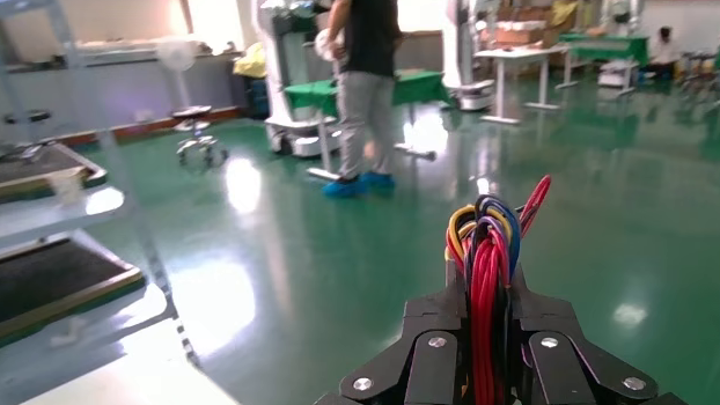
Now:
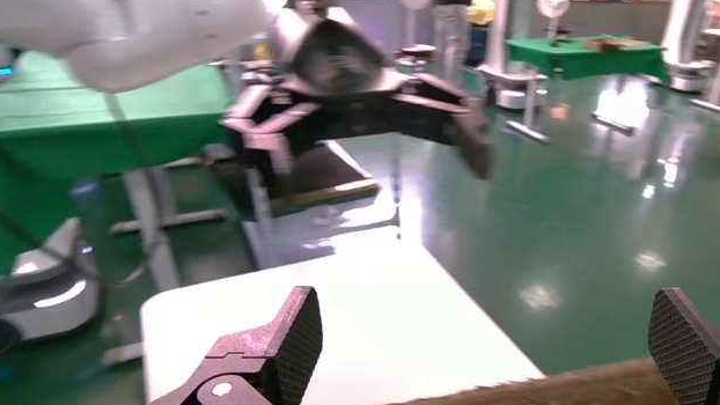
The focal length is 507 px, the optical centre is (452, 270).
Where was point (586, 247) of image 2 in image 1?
[411, 280]
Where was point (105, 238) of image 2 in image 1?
out of view
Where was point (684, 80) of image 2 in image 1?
[471, 100]
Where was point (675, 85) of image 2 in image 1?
[464, 105]
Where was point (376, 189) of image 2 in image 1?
[142, 280]
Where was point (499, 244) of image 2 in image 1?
[319, 302]
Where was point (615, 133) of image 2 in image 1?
[418, 160]
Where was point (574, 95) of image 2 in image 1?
[372, 131]
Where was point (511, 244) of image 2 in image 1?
[332, 298]
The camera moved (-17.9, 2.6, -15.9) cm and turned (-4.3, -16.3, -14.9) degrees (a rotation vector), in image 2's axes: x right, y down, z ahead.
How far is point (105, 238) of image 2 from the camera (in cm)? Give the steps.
In image 1: out of view, so can't triangulate
Estimated depth ≈ 234.4 cm
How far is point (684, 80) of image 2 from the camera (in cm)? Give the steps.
In image 1: (471, 100)
Lens distortion: small
With the camera's turn undone = (471, 100) rotated by (4.3, 16.3, 14.9) degrees = (676, 75)
Parallax in x = 676 - 684 = -8 px, too small to triangulate
Estimated depth ≈ 605.4 cm
